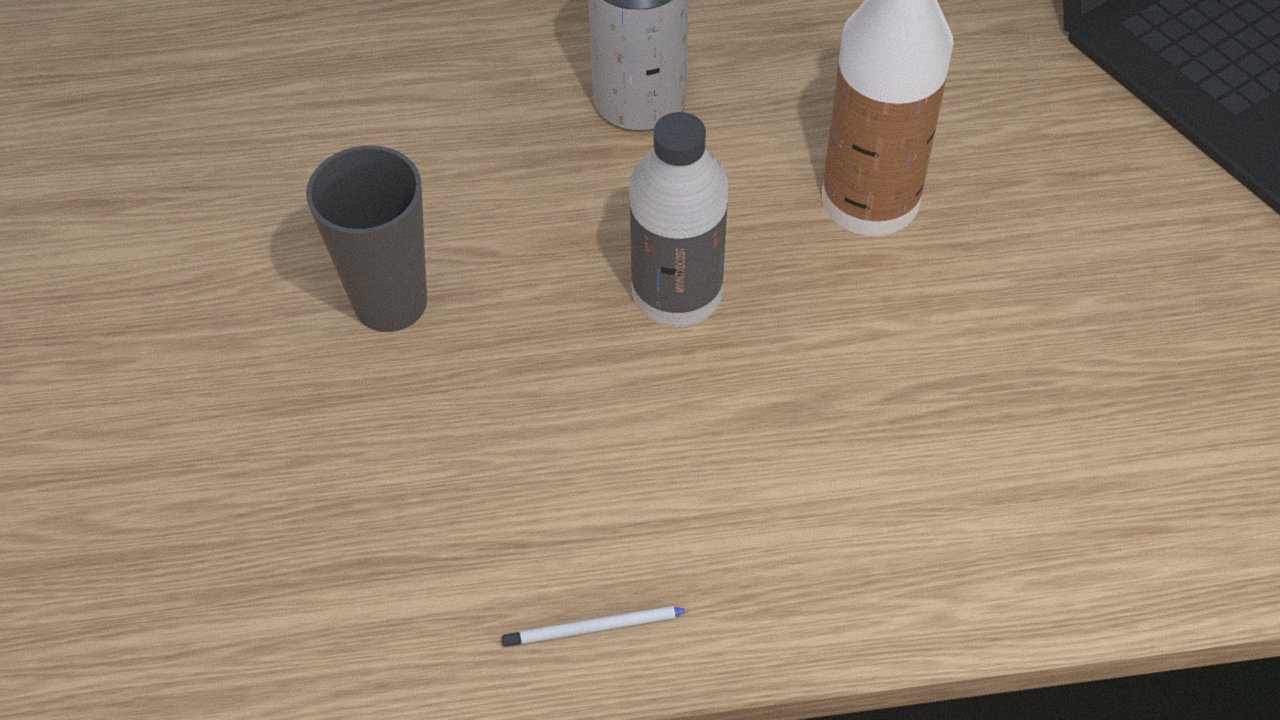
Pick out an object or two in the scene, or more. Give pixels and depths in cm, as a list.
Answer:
- bottle (678, 225): 93.2 cm
- pen (591, 625): 89.2 cm

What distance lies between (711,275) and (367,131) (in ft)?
0.948

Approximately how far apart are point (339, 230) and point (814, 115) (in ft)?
1.216

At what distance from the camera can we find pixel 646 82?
106.7 cm

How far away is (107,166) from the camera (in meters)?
1.098

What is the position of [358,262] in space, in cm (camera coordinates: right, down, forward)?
(-16.7, -5.8, 94.5)

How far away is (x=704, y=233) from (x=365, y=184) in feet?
0.694

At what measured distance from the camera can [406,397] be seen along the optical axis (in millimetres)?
988

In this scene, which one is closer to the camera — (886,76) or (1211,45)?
(886,76)

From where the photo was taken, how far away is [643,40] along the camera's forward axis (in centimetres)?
103.5

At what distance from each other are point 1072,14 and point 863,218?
0.799ft

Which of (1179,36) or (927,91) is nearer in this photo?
(927,91)

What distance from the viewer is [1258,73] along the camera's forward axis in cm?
112.1

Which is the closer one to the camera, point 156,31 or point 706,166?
point 706,166

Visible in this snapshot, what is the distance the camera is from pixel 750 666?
34.82 inches

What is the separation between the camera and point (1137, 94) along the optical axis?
3.675 feet

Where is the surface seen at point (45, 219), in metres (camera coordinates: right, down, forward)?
(-0.401, -0.095, 1.071)

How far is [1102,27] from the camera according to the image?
1.148m
